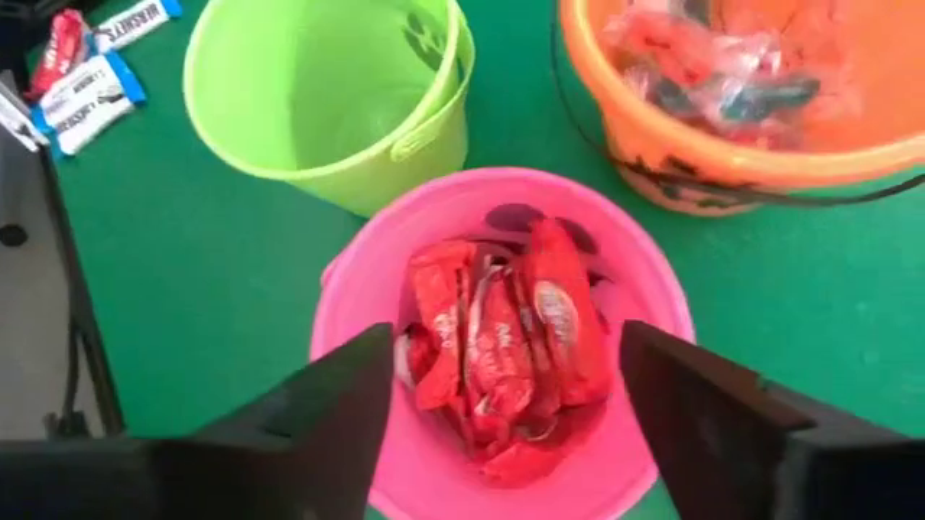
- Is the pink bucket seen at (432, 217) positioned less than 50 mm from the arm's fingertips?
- No.
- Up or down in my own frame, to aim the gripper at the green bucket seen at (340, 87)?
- Up.
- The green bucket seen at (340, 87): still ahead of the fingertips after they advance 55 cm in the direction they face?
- No.
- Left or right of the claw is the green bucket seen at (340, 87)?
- Left.
